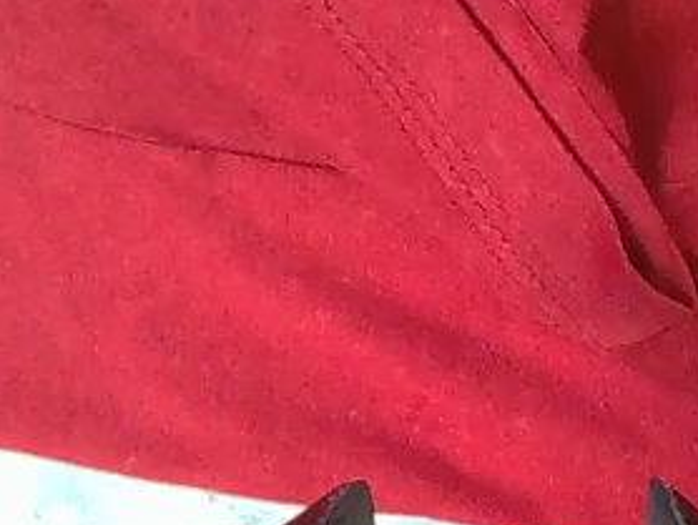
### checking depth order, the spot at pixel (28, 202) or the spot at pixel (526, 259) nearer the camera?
the spot at pixel (526, 259)

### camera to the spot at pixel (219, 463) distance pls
0.240 m

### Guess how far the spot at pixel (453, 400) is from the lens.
0.217 m

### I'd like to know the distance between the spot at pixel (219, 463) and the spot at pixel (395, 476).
0.044 m

